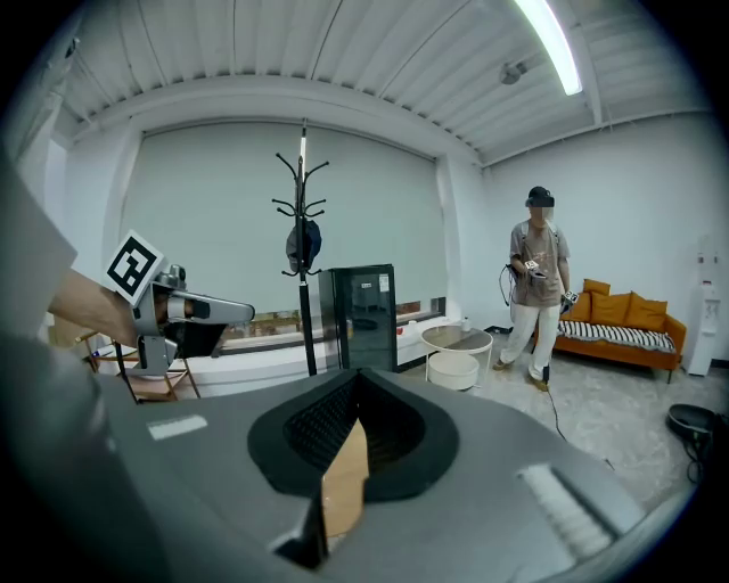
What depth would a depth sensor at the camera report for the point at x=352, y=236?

That's 1.54 meters.

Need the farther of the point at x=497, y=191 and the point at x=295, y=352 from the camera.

Looks like the point at x=497, y=191.

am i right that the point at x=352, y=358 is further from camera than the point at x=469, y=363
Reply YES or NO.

NO.

